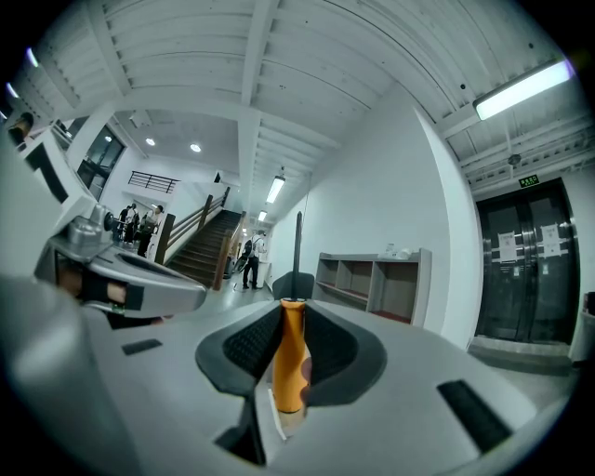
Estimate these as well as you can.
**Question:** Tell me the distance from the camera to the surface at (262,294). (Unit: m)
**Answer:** Approximately 3.07 m

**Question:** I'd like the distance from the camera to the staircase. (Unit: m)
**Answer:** Approximately 3.37 m

